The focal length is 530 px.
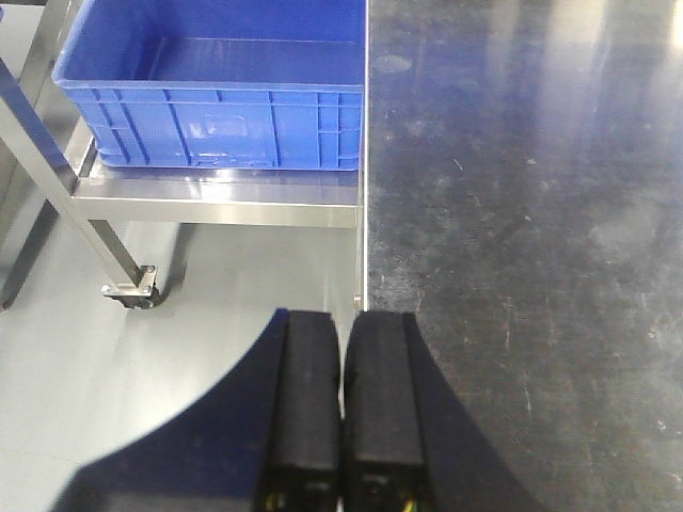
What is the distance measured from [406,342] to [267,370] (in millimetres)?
29

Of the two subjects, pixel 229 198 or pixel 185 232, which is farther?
pixel 185 232

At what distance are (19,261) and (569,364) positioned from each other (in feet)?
4.241

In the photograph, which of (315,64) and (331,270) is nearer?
(315,64)

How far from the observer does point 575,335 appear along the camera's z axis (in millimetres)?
247

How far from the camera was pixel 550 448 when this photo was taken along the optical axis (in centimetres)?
22.0

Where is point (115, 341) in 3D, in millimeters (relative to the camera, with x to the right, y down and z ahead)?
(-449, 231, 1114)

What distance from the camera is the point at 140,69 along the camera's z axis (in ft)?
3.077

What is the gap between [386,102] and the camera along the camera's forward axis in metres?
0.336

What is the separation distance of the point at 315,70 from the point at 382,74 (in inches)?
24.93

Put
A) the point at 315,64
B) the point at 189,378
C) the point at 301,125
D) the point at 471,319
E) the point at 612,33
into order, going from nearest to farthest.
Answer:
the point at 471,319 < the point at 612,33 < the point at 301,125 < the point at 315,64 < the point at 189,378

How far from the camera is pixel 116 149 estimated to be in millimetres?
804

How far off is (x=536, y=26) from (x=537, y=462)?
295mm

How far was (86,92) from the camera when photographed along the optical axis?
69.8cm

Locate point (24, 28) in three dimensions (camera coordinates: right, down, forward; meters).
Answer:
(-0.717, -0.477, 1.247)

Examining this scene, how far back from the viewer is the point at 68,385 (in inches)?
41.81

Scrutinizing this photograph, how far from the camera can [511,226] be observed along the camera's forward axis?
0.923ft

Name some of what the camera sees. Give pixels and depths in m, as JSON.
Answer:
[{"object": "blue crate", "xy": [225, 97], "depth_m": 0.703}, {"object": "dark steel table", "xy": [511, 212], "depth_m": 0.286}]
